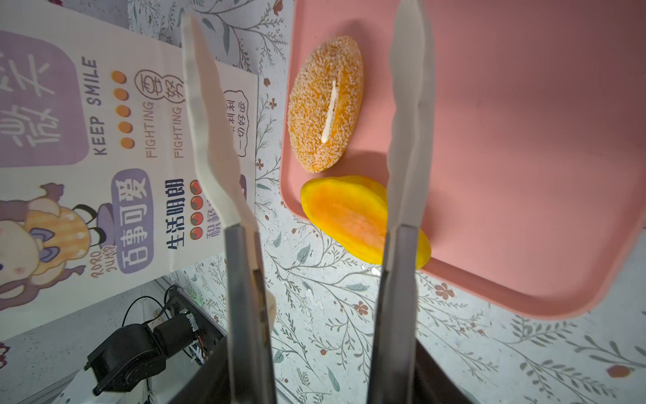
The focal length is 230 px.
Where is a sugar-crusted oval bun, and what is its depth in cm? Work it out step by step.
Pixel: (326, 96)
Edges: (290, 94), (358, 112)
Apparent size = √((358 − 290)² + (112 − 94)²) = 70 px
Actual size ≈ 6.0 cm
Depth = focal length × actual size ÷ apparent size = 230 × 6.0 ÷ 70 = 19.7 cm
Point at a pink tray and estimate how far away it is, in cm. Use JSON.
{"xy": [535, 216], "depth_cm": 15.3}
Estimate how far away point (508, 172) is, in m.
0.158
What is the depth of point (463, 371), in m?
0.196
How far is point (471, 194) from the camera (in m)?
0.172
